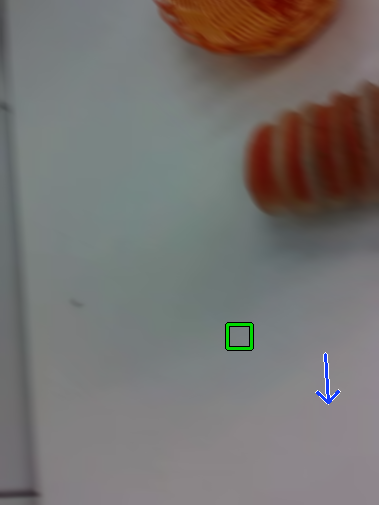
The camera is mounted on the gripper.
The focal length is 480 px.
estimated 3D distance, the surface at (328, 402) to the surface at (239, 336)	0.06 meters
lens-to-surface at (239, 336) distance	0.28 meters
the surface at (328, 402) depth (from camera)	0.24 meters
